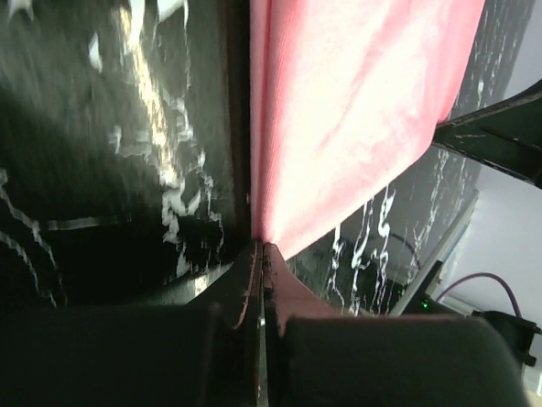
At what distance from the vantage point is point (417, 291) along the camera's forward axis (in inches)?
20.29

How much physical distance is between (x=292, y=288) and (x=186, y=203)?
0.148ft

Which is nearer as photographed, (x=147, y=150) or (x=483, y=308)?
(x=147, y=150)

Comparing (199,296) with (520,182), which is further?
(520,182)

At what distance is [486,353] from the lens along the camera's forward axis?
32 mm

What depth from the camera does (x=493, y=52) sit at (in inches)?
14.97

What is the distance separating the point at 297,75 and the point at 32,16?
81 millimetres

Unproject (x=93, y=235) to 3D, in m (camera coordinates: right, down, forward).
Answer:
(-0.047, 0.008, 0.094)

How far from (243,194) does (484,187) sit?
70.3 cm

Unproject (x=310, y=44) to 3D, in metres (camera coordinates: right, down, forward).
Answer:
(0.014, -0.056, 0.126)

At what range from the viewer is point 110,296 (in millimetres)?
104

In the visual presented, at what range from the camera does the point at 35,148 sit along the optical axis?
76 millimetres

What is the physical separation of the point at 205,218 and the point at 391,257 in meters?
0.26

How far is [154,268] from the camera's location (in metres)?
0.11

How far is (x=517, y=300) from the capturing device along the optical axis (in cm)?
75.5

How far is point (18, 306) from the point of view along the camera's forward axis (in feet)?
0.28

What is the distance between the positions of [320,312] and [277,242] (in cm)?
7.5

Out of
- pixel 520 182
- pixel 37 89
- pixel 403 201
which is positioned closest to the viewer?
pixel 37 89

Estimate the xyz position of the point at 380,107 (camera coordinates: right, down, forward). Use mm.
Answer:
(58, -51, 189)

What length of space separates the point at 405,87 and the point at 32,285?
0.655ft

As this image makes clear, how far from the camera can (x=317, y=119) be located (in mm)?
146

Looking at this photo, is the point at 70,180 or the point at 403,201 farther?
the point at 403,201

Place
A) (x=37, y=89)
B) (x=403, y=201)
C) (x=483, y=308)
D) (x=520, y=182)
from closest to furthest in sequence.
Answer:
(x=37, y=89), (x=403, y=201), (x=520, y=182), (x=483, y=308)
